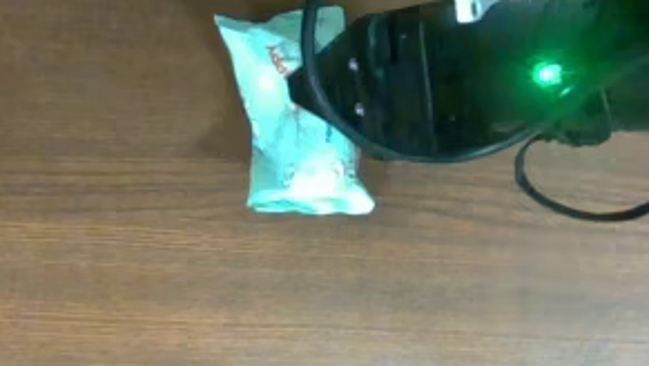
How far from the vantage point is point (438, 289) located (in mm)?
471

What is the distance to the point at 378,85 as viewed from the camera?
0.349 m

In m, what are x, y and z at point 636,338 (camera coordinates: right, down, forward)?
(0.198, 0.100, 0.513)

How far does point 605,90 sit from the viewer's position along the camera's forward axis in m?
0.293

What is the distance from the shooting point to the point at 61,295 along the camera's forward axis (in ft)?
1.308

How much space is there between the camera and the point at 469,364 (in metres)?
0.476

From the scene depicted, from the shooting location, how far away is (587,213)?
0.504 meters

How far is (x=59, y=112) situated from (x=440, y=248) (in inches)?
9.75

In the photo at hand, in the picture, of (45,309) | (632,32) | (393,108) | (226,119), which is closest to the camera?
(632,32)

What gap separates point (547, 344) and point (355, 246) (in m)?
0.142

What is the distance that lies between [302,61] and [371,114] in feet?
0.155

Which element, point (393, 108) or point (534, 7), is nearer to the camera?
point (534, 7)

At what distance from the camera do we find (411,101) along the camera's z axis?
0.335m

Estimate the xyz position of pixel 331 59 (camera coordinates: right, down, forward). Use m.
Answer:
(0.002, -0.062, 0.371)

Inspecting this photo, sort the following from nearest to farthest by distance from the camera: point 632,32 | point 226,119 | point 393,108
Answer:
point 632,32, point 393,108, point 226,119

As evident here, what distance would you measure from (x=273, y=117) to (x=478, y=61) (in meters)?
0.123

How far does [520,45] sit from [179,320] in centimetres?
23.9

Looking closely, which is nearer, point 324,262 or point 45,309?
point 45,309

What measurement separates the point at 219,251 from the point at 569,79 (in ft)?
0.715

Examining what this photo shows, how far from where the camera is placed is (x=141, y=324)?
41.3cm

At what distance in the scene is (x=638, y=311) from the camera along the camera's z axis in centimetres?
51.4

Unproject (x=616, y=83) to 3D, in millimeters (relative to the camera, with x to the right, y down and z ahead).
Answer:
(106, -37, 289)
